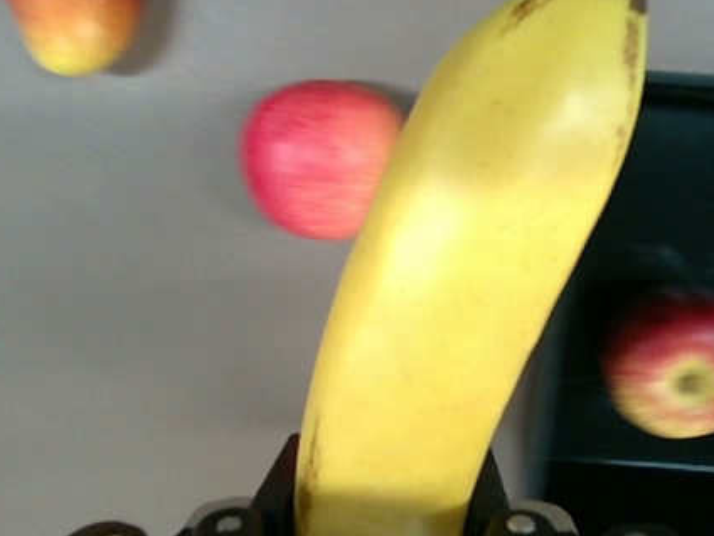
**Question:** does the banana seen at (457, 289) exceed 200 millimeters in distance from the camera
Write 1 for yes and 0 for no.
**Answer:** 0

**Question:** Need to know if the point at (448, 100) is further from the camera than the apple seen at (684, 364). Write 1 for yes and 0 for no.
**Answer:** 0

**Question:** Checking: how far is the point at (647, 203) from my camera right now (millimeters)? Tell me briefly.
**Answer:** The point at (647, 203) is at a depth of 332 millimeters.

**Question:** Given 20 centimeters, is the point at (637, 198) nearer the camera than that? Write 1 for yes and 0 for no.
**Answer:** 0

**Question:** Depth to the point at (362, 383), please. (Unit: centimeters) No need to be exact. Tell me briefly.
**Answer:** The point at (362, 383) lies at roughly 12 centimeters from the camera.

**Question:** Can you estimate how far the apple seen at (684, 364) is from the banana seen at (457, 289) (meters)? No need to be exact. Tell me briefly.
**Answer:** Straight-line distance, the banana seen at (457, 289) to the apple seen at (684, 364): 0.23 meters.

